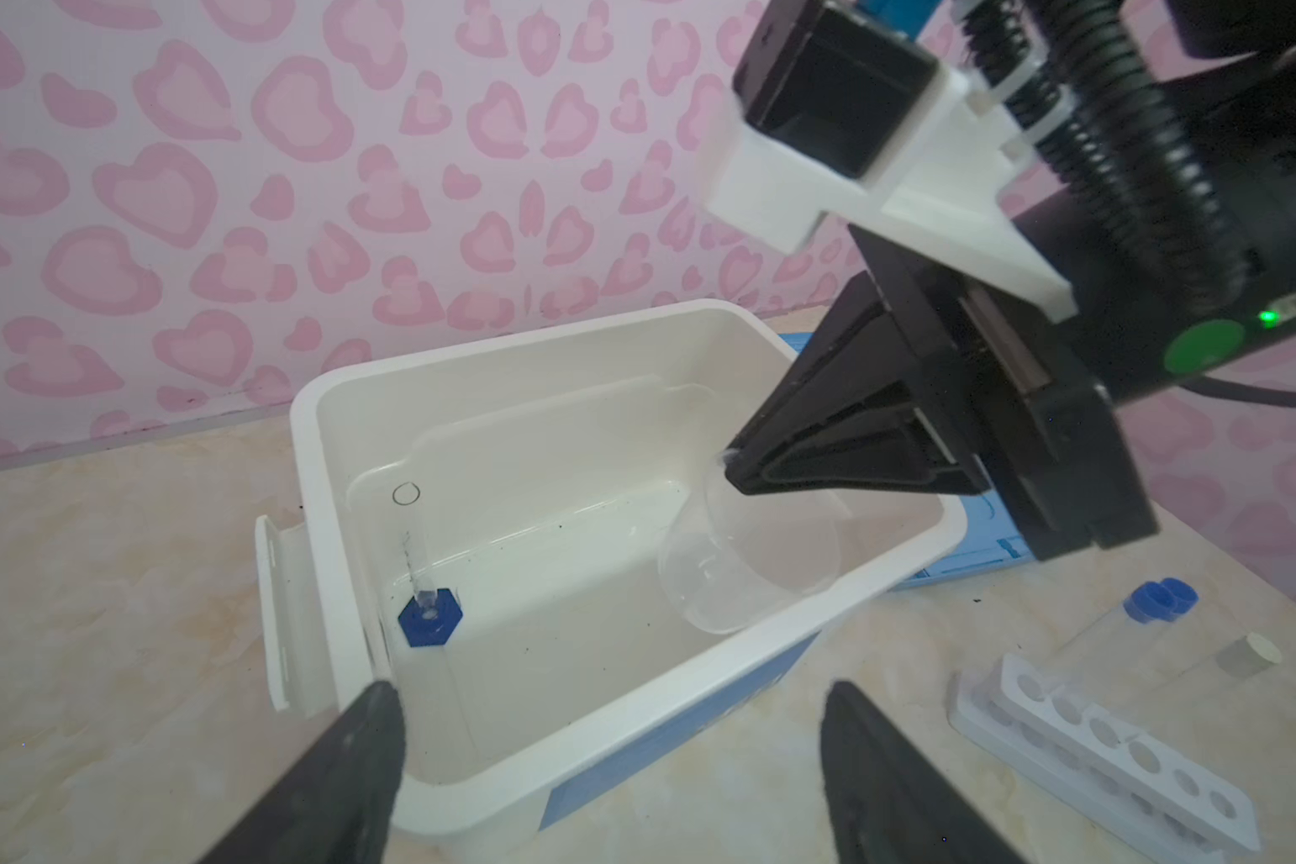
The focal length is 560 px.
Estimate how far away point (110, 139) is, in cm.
39.7
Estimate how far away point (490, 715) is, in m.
0.36
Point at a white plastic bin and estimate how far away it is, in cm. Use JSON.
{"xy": [556, 435], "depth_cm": 43.1}
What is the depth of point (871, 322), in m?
0.16
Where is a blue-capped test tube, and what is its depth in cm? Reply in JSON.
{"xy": [1106, 649], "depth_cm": 33.1}
